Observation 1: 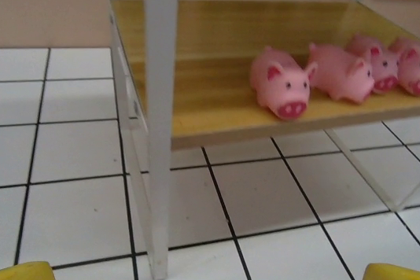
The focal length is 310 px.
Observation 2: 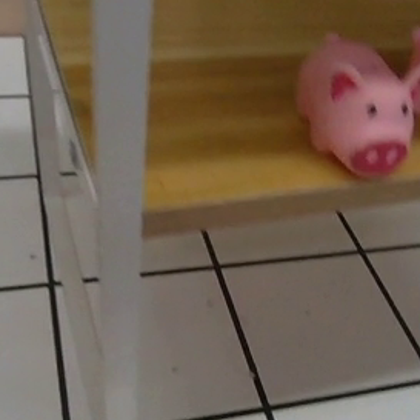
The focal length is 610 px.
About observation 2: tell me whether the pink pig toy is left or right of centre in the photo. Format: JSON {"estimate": "right"}
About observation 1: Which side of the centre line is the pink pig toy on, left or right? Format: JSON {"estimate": "right"}
